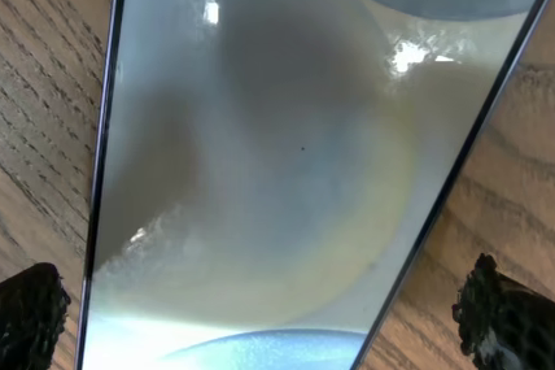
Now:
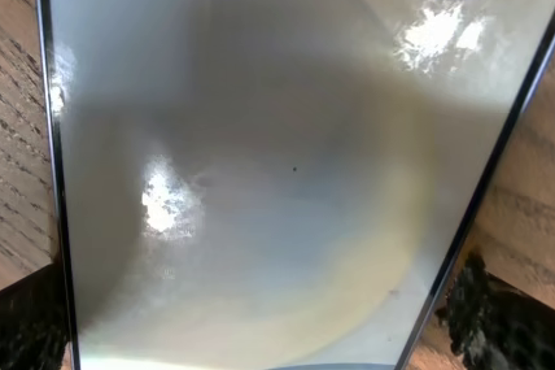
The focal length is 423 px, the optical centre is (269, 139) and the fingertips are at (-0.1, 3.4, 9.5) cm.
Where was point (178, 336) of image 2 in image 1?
[177, 297]
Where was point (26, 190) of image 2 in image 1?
[71, 153]
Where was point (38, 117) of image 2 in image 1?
[94, 90]
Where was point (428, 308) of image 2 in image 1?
[401, 281]
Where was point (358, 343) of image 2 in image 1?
[337, 311]
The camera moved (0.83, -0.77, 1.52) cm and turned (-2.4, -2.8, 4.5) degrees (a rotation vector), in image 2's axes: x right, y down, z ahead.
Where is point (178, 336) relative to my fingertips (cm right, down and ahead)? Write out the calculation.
Same point in image 1: (177, 297)
Lens distortion: small
Without the rotation = (177, 297) rotated by (2.4, 2.8, -4.5) degrees = (211, 282)
Shift in y = 282 - 336 = -54 px
Pixels from centre = 282 - 139 = 143 px
Depth = (focal length × move down - pixels from centre × move ahead) / shift = (423 × (-0.77) - 143 × 1.52) / (-54) = (-325.71 - 217.36) / (-54) = -543.07 / (-54) = 10.1 cm
Right of the camera = (x - centre x) × depth / focal length = (178 - 269) × 10.1 / 423 = -2.2 cm
Down from the camera = (y - centre y) × depth / focal length = (336 - 139) × 10.1 / 423 = 4.7 cm
Offset = (right, down, depth) - fingertips = (-2.2, 4.7, 10.1) - (-0.1, 3.4, 9.5) = (-2.1, 1.3, 0.6) cm
Between the fingers? maybe
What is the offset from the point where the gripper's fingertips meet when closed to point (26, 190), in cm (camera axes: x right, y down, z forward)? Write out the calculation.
Same point in image 1: (71, 153)
Lens distortion: small
Without the rotation = (71, 153) rotated by (2.4, 2.8, -4.5) degrees = (97, 150)
Shift in x = 97 - 26 = 71 px
Pixels from centre = 97 - 269 = -172 px
Depth = (focal length × move right - pixels from centre × move ahead) / shift = (423 × 0.83 - (-172) × 1.52) / 71 = (351.09 - (-261.44)) / 71 = 612.53 / 71 = 8.6 cm
Right of the camera = (x - centre x) × depth / focal length = (26 - 269) × 8.6 / 423 = -4.9 cm
Down from the camera = (y - centre y) × depth / focal length = (190 - 139) × 8.6 / 423 = 1.0 cm
Offset = (right, down, depth) - fingertips = (-4.9, 1.0, 8.6) - (-0.1, 3.4, 9.5) = (-4.8, -2.4, -0.9) cm
Between the fingers? no
